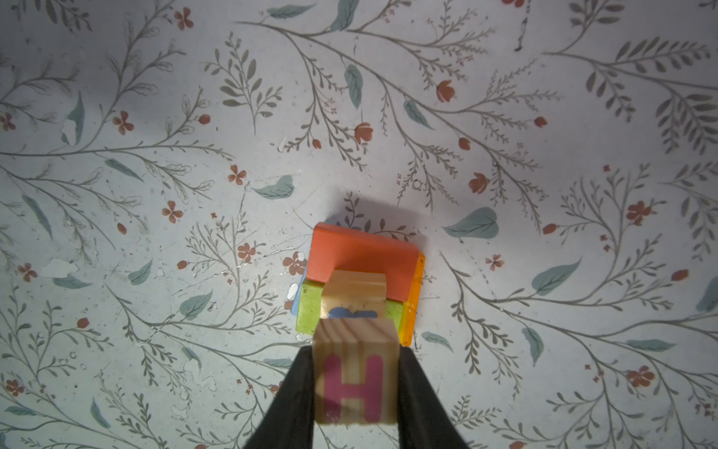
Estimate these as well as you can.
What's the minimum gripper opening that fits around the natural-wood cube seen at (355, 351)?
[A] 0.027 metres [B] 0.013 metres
A
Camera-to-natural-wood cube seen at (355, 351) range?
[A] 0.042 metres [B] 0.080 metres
B
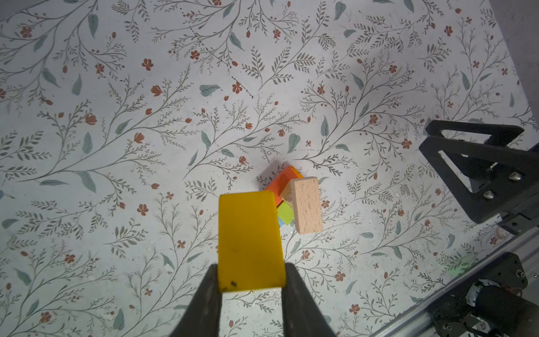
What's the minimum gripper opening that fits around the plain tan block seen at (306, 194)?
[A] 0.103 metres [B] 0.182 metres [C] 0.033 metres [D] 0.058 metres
C
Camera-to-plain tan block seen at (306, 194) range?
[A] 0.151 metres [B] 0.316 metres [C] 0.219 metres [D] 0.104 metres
C
